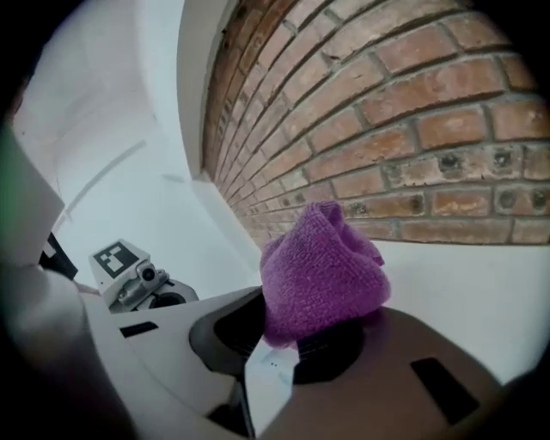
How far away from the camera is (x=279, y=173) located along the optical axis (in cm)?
39.6

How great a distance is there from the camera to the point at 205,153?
797 millimetres

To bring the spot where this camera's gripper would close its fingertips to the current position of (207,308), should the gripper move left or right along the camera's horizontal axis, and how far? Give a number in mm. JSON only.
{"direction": "left", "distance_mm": 31}

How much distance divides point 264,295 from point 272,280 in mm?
18

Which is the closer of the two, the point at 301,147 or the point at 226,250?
the point at 301,147

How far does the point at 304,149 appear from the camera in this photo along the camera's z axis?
0.281 m

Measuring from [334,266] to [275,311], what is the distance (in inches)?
2.00

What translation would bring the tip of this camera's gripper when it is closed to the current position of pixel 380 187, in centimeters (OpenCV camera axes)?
(20.0, -11.9, 9.9)

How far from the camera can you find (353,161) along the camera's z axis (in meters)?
0.216

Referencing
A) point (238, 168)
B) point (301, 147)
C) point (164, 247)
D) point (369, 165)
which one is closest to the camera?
point (369, 165)

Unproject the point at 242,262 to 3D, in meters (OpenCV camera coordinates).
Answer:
(-0.350, 0.398, 1.225)

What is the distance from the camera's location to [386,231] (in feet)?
0.795

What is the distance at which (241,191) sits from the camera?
0.719 m

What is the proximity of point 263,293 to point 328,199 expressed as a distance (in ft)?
0.954

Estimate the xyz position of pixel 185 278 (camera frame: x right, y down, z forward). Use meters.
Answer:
(-0.783, 0.470, 0.907)

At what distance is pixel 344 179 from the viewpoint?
255 millimetres

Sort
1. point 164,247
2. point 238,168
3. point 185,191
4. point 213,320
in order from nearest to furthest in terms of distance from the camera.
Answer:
point 213,320
point 238,168
point 164,247
point 185,191

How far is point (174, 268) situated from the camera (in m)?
0.879

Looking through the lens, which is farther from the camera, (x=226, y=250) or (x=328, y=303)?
(x=226, y=250)

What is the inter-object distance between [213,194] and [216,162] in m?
0.457

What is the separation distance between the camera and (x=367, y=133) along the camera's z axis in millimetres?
167

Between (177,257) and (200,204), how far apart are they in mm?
515

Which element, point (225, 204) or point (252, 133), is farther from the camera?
point (225, 204)

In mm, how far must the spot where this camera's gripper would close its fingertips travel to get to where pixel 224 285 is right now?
1196

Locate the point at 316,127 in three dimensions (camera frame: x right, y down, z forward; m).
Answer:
(0.078, -0.193, 0.225)

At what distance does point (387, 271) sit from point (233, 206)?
3.521 ft

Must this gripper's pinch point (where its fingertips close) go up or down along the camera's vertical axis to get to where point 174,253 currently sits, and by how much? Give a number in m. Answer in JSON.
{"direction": "down", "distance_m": 0.220}
